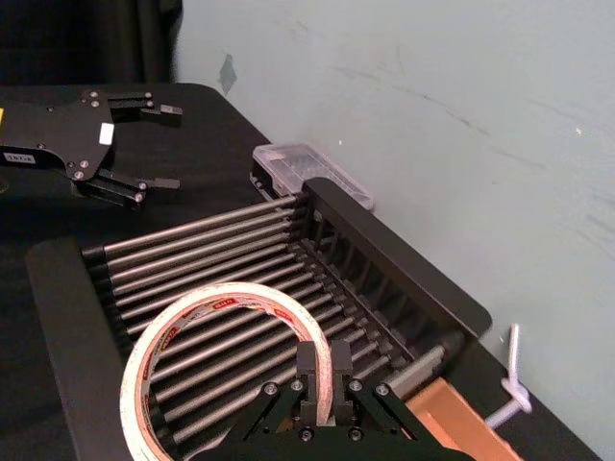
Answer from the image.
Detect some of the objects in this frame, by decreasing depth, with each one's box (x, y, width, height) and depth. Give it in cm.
- clear plastic box: [253, 144, 121, 66], 46.9 cm
- black metal roller rack: [27, 179, 464, 282], 35.7 cm
- orange cardboard box: [406, 378, 116, 83], 29.4 cm

